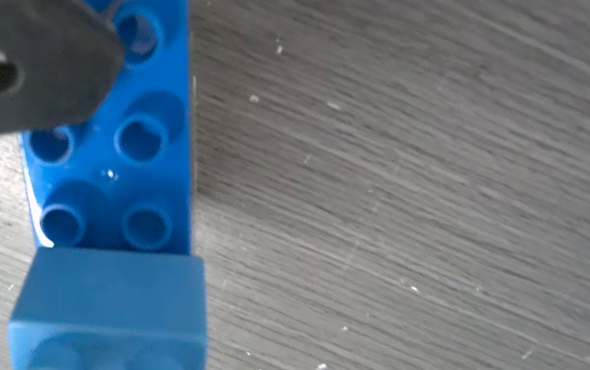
> So how far away from us is pixel column 469, row 34 in this picture in cm?
14.3 centimetres
> I want to know how far pixel column 43, row 80 is from the camera. In cm, please.
6.3 centimetres
> How far does the camera sit from pixel column 588, row 310 in cm?
18.6 centimetres
> From the camera, how far is pixel column 174, row 349 in cm?
7.4 centimetres
> Would you say pixel column 4, row 181 or pixel column 163, row 141 is farther from the camera?
pixel column 4, row 181
> Work out how far pixel column 50, row 208 is from the camera's viewpoint. In cm, please.
7.6 centimetres
> Estimate the true distance between pixel column 588, row 310 and pixel column 43, row 80. In cm, please.
17.6 centimetres
